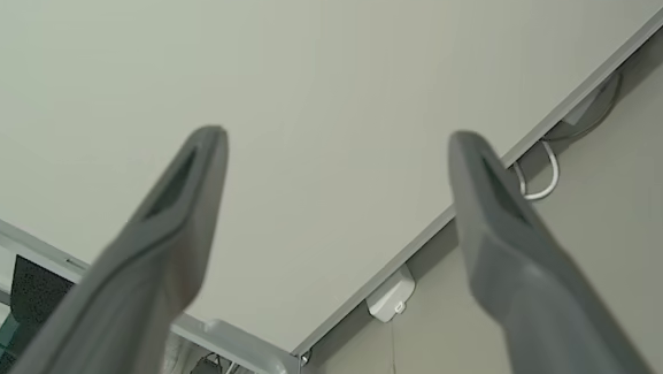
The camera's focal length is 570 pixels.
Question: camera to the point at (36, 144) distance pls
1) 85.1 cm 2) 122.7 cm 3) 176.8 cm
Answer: 1

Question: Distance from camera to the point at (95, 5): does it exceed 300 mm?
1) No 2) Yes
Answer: 2

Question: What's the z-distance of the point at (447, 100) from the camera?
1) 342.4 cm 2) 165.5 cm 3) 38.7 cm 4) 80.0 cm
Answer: 4

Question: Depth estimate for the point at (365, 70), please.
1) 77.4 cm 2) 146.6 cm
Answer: 1

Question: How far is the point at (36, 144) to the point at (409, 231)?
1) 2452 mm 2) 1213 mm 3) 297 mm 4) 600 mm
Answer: 4

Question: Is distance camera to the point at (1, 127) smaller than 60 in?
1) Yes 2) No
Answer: 1

